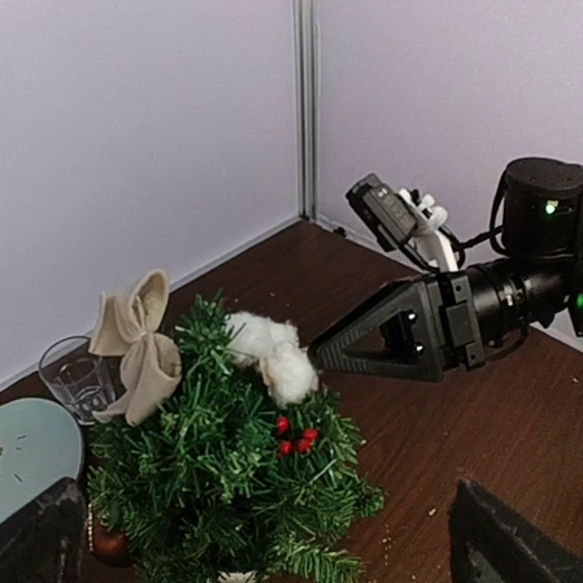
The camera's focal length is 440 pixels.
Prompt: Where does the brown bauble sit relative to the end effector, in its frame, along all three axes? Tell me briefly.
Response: 10.3 centimetres left, 16.8 centimetres down and 8.6 centimetres forward.

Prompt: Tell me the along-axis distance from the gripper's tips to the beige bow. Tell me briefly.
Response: 15.2 centimetres more.

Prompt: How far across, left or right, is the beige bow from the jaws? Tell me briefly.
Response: Roughly 7.9 centimetres left for the beige bow.

